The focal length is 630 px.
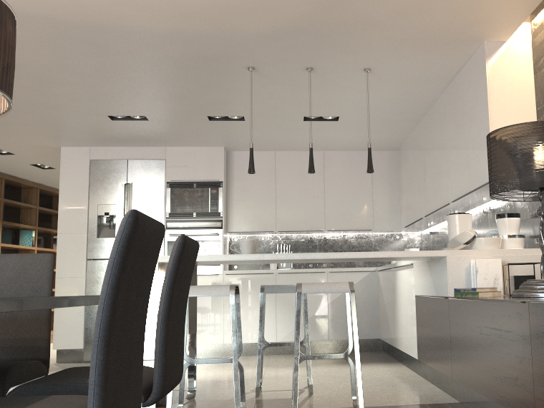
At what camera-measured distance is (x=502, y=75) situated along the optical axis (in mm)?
4319

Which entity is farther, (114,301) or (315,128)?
(315,128)

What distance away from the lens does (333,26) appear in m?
4.20

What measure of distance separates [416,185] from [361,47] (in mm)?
2675

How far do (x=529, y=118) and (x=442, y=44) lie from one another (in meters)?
0.83

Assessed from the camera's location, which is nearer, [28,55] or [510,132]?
[510,132]

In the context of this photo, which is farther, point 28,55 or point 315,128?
point 315,128

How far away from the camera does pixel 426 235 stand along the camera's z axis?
786 cm

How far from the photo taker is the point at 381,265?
26.7 feet

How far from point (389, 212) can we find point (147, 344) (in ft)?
10.8

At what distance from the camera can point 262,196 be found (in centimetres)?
796

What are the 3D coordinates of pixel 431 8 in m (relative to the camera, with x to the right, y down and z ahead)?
(1.00, -1.24, 3.87)

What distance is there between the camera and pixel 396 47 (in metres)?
4.53

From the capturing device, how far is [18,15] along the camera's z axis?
4.17 m

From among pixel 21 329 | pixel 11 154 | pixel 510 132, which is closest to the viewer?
pixel 21 329

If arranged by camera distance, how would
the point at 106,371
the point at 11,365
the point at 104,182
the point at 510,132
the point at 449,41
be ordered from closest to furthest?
the point at 106,371 < the point at 11,365 < the point at 510,132 < the point at 449,41 < the point at 104,182

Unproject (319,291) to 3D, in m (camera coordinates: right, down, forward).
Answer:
(0.28, 0.52, 3.74)

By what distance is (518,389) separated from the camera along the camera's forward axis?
283cm

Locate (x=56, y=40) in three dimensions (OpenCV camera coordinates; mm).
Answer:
(-1464, -1128, 4558)

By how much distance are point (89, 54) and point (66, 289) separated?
3.64 meters

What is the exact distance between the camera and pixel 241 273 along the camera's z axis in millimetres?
7593

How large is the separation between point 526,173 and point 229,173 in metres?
5.17

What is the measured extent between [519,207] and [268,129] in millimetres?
3145
